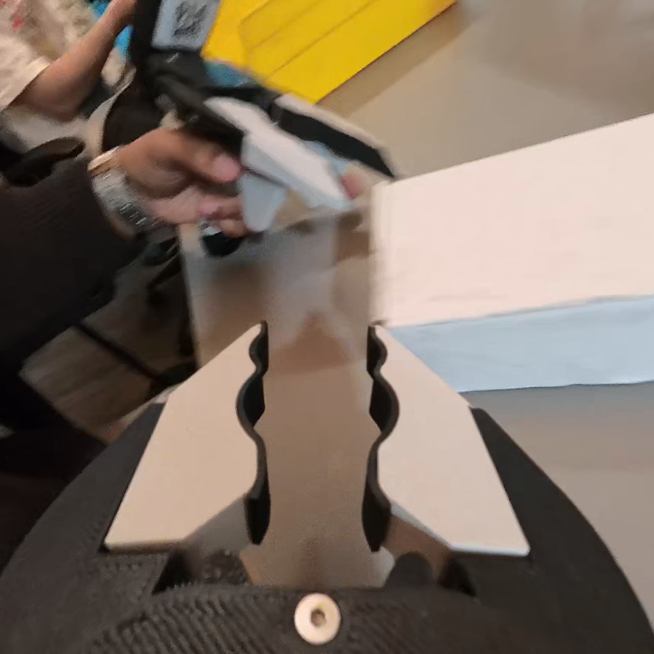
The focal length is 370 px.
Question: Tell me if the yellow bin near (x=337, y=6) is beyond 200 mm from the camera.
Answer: Yep.

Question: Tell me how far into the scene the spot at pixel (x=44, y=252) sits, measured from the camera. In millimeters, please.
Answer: About 295 mm.

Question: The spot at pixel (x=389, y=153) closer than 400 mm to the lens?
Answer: Yep.

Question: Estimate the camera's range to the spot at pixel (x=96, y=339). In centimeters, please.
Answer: About 99.0 cm.

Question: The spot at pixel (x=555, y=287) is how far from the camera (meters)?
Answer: About 0.148 m.

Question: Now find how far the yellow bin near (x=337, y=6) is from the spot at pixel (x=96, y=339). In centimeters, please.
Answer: About 92.9 cm.

